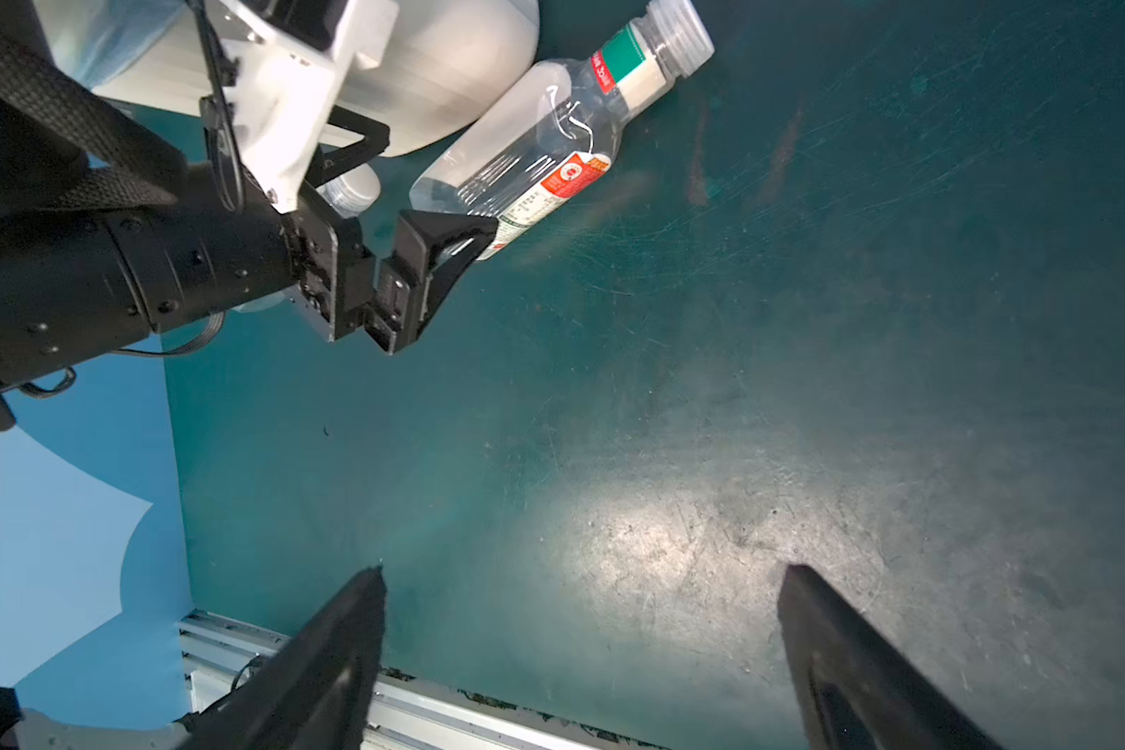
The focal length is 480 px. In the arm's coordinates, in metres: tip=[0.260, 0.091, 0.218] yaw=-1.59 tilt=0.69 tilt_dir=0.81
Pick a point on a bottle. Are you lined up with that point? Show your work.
Bottle: at (539, 145)
Spot straight below the gripper: (756, 407)
Error right in the image ≈ -0.107 m
Error up in the image ≈ 0.140 m
Image right, in the arm's axes = (cos(yaw), sin(yaw)) = (cos(-1.59), sin(-1.59)) = (-0.019, -1.000)
Image up, in the arm's axes = (-sin(yaw), cos(yaw)) = (1.000, -0.019)
Move = error right × image right + error up × image up = -0.107 × (-0.019, -1.000) + 0.140 × (1.000, -0.019) = (0.142, 0.104) m
Target = tip + move = (0.260, 0.091) + (0.142, 0.104) = (0.402, 0.195) m
Length of the move = √(0.142² + 0.104²) = 0.176 m
Lined up (within 0.02 m)? 0.176 ≥ 0.02, so no
